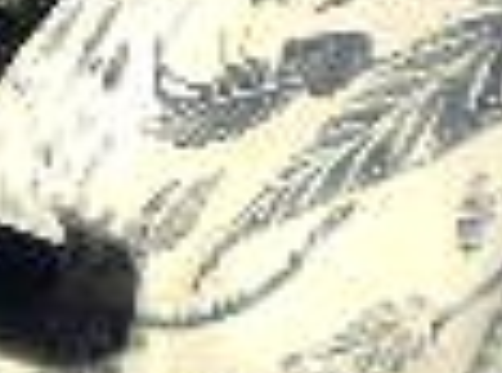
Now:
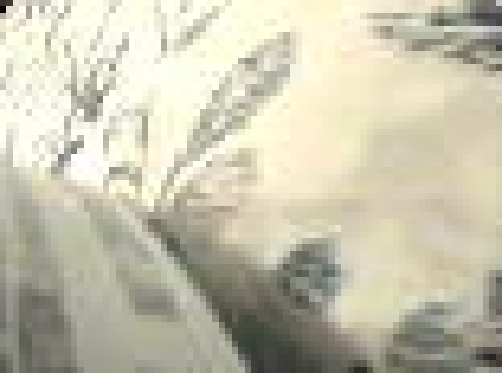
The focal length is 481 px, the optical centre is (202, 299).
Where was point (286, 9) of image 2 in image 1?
[119, 114]
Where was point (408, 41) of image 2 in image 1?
[144, 130]
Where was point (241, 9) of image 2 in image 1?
[107, 112]
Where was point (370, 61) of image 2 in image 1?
[134, 138]
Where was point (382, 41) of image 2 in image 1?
[138, 130]
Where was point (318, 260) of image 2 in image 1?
[109, 213]
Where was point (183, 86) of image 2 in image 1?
[83, 151]
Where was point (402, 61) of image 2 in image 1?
[141, 138]
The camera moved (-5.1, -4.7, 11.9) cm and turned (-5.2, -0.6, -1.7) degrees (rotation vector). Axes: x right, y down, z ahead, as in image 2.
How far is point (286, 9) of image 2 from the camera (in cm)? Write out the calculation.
In image 1: (119, 114)
Lens distortion: too large to triangulate
Depth ≈ 9.0 cm
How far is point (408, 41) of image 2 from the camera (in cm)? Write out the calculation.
In image 1: (144, 130)
Lens distortion: too large to triangulate
Depth ≈ 6.6 cm
